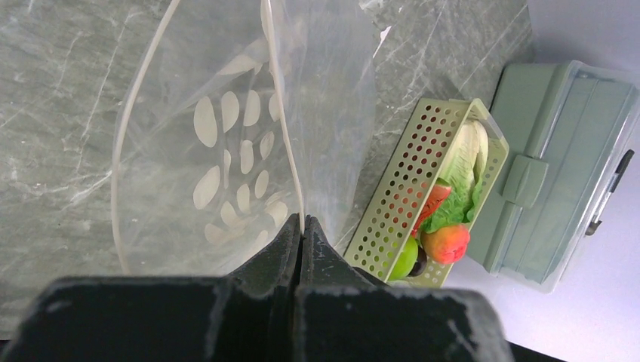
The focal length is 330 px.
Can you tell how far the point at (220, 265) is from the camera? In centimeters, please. 35.2 centimetres
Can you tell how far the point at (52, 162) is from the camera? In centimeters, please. 22.6 centimetres
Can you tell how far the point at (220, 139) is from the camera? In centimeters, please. 30.2 centimetres
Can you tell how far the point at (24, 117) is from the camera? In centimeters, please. 20.9 centimetres
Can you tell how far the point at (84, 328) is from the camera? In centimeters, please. 3.1 centimetres
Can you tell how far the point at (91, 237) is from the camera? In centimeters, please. 26.0 centimetres
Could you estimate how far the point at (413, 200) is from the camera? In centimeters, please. 43.5 centimetres
